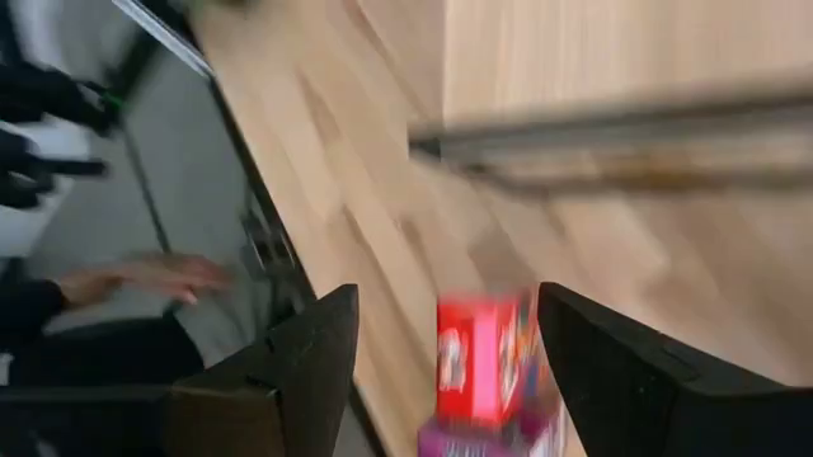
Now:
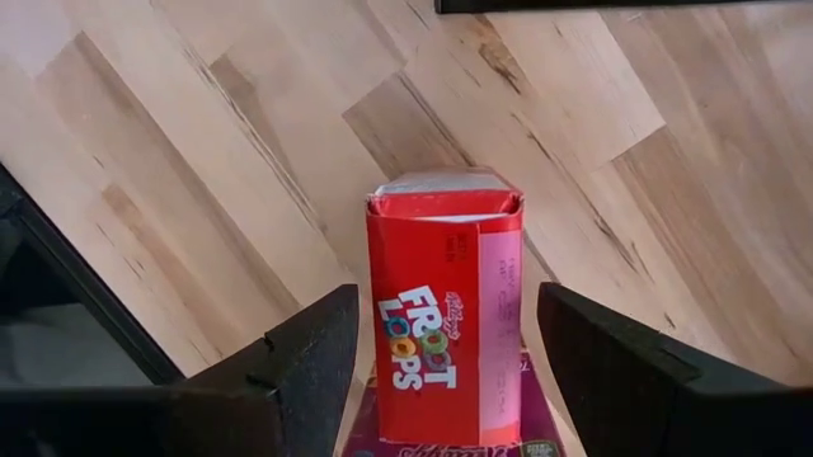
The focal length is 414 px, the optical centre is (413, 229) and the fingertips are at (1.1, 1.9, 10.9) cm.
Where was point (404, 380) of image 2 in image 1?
[451, 380]
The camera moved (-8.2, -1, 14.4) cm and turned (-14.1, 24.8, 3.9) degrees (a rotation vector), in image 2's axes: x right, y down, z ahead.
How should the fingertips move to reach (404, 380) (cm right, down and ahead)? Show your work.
In image 1: (451, 380)
Lens distortion: small
Without the rotation = (451, 380) rotated by (14.1, -24.8, -3.9) degrees = (275, 279)
Parallax in x = 275 - 404 = -129 px
Pixels from centre = 275 - 413 = -138 px
Depth = (focal length × move right - pixels from centre × move ahead) / parallax = (414 × (-8.2) - (-138) × 14.4) / (-129) = (-3394.8 - (-1987.2)) / (-129) = -1407.6 / (-129) = 10.9 cm
Right of the camera = (x - centre x) × depth / focal length = (404 - 413) × 10.9 / 414 = -0.2 cm
Down from the camera = (y - centre y) × depth / focal length = (380 - 229) × 10.9 / 414 = 4.0 cm
Offset = (right, down, depth) - fingertips = (-0.2, 4.0, 10.9) - (1.1, 1.9, 10.9) = (-1.3, 2.1, 0.0) cm
Is that point where the fingertips would close? no
